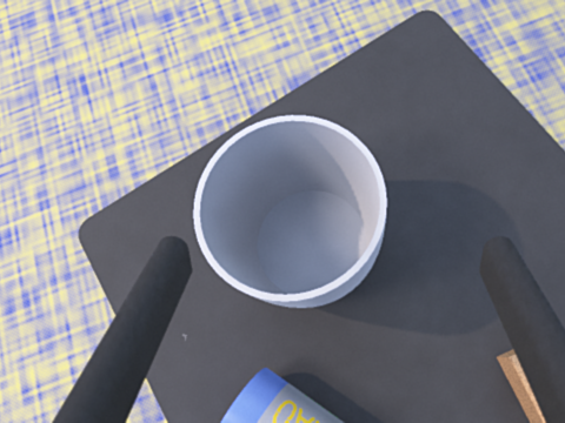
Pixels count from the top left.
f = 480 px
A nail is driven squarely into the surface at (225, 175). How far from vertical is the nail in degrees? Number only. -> 89
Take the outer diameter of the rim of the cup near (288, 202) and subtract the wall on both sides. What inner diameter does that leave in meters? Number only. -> 0.083
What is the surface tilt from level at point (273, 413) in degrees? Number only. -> 28
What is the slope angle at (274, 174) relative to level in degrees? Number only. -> 83
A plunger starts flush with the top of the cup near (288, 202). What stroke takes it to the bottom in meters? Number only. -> 0.080
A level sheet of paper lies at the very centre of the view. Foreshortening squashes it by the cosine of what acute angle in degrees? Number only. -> 20
